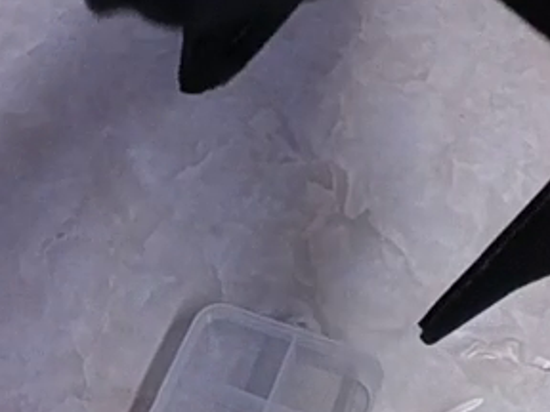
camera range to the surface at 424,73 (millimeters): 319
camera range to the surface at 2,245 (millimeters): 258
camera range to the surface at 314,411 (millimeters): 223
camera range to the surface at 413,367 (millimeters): 232
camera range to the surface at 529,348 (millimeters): 235
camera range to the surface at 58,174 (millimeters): 279
